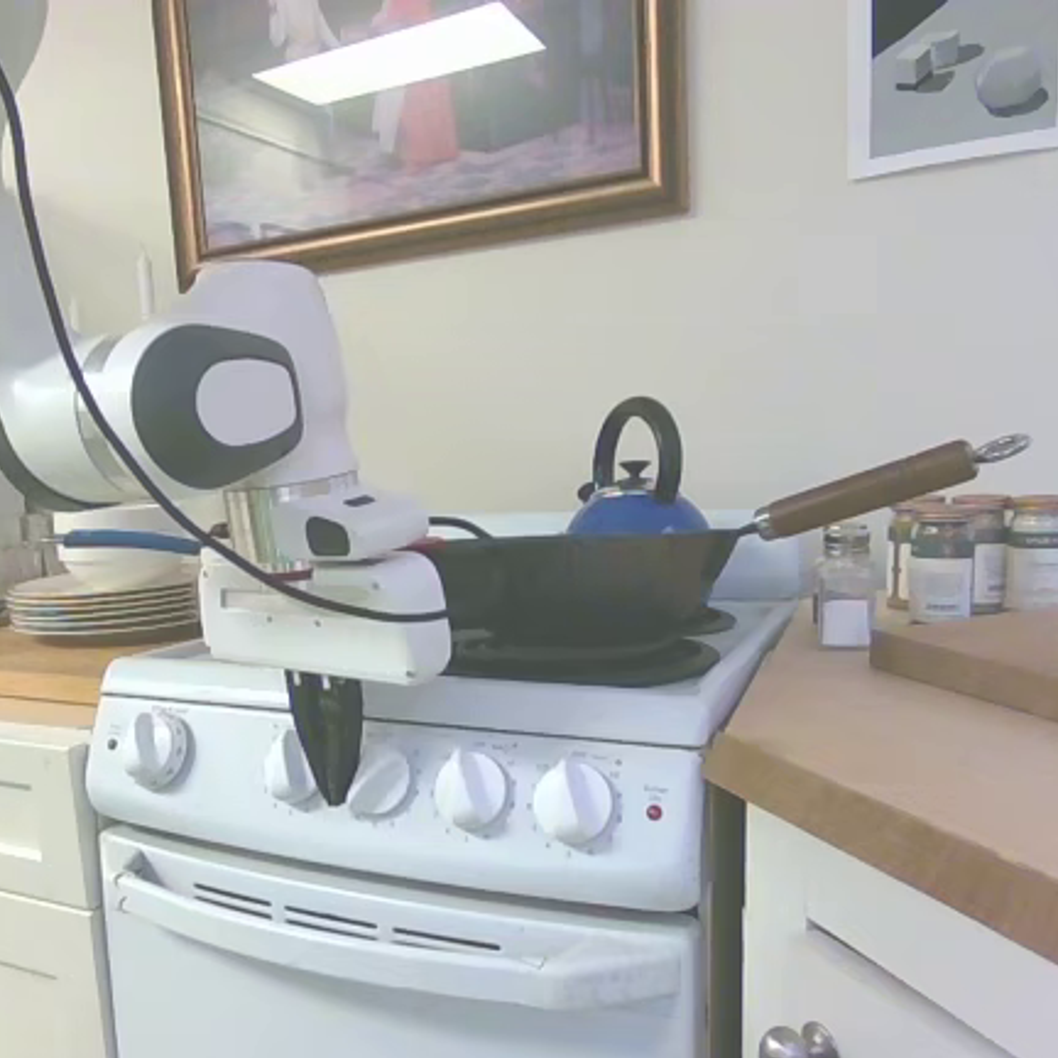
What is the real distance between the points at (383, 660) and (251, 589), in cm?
12.0
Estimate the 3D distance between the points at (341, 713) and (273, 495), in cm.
15.1
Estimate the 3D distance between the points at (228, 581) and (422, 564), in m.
0.151
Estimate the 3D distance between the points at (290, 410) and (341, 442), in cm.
6.4
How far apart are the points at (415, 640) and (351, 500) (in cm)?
9.5
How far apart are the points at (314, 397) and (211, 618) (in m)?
0.188
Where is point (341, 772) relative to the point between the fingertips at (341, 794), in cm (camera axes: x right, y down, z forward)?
0.1, -1.8, -1.8
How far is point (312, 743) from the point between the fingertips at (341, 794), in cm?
4.3
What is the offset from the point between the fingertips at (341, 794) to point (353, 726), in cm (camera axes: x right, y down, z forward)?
0.9, -4.9, -1.9
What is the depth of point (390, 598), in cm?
55.1
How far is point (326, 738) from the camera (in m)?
0.637
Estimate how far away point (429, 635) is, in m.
0.568
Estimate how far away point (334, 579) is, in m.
0.572
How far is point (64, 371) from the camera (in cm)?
51.9
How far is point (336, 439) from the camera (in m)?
0.589
